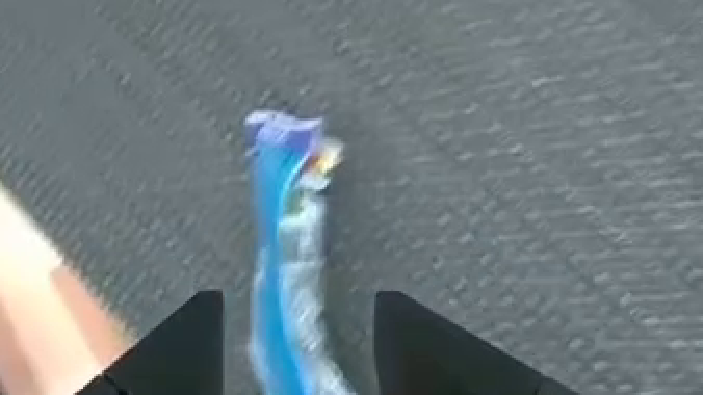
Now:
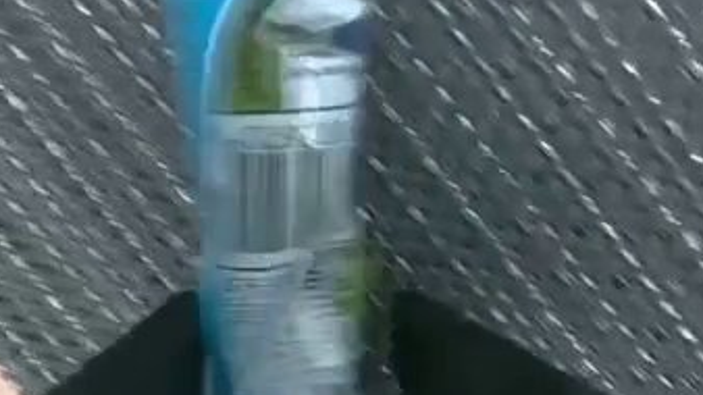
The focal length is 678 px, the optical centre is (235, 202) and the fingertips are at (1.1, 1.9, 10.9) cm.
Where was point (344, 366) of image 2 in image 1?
[318, 313]
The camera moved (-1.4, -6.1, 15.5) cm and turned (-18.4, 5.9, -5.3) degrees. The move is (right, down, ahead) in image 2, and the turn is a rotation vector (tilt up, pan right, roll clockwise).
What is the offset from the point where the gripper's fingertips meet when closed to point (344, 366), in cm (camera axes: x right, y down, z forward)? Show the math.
In image 1: (318, 313)
Lens distortion: small
Without the rotation = (318, 313) rotated by (18.4, -5.9, 5.3) degrees = (247, 97)
Disparity in y = 97 - 366 = -269 px
Pixels from centre = 97 - 202 = -105 px
Depth = (focal length * move down - pixels from centre * move ahead) / disparity = (678 * (-6.1) - (-105) * 15.5) / (-269) = (-4135.8 - (-1627.5)) / (-269) = -2508.3 / (-269) = 9.3 cm
Right of the camera = (x - centre x) * depth / focal length = (344 - 235) * 9.3 / 678 = 1.5 cm
Down from the camera = (y - centre y) * depth / focal length = (366 - 202) * 9.3 / 678 = 2.2 cm
From the fingertips = (right, down, depth) - fingertips = (1.5, 2.2, 9.3) - (1.1, 1.9, 10.9) = (0.4, 0.3, -1.6) cm
Is that point where the fingertips would close? yes
